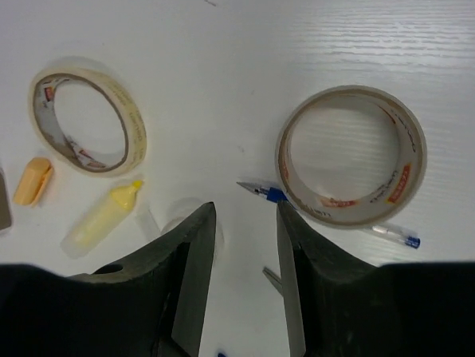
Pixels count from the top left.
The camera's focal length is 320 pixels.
Looking at this frame, how far are the fingertips from the blue rubber grip located at (275, 195)?

9.4 cm

Looking down from my wrist, is the orange cap located at (37, 172) off to my left?

yes

What's the distance between the gripper's fingertips and the blue pen located at (392, 232)?

14.0 cm

Looking at this photo, what's the depth of the orange cap located at (37, 172)?

26.7 cm

